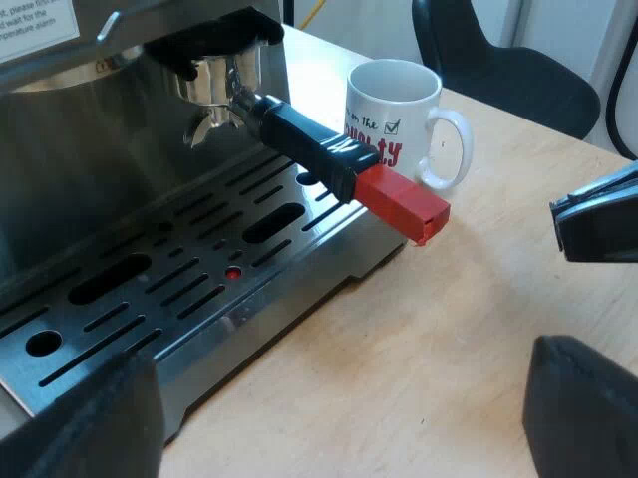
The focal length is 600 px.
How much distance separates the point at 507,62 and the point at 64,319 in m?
1.022

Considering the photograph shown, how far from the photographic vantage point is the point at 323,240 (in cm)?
41.7

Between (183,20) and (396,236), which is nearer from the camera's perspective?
(183,20)

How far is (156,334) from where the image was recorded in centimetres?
35.6

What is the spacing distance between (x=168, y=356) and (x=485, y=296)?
9.63 inches

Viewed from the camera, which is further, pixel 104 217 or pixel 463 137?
pixel 463 137

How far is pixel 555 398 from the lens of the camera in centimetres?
10.6

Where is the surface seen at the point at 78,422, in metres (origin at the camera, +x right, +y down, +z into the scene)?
(-0.036, 0.025, 0.089)

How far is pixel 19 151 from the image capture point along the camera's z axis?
0.341 metres

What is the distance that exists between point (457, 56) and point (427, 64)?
0.055 meters

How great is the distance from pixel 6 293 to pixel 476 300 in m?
0.320

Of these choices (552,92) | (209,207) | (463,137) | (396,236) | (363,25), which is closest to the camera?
(209,207)

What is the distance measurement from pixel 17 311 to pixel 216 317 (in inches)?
4.56

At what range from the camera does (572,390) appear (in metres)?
0.100

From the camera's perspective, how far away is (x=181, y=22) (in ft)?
0.835

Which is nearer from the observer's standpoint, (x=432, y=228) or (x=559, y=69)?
(x=432, y=228)

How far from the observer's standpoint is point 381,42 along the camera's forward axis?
158.0 cm

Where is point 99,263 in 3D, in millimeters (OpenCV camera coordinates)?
(-147, 6, 392)

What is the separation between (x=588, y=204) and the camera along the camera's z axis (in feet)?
0.772

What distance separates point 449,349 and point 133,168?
249 mm

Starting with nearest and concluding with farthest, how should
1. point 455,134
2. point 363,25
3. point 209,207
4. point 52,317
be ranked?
1. point 52,317
2. point 209,207
3. point 455,134
4. point 363,25

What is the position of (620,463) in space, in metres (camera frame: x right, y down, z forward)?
(0.042, 0.030, 0.087)

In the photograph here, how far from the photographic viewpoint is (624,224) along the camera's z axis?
0.230m
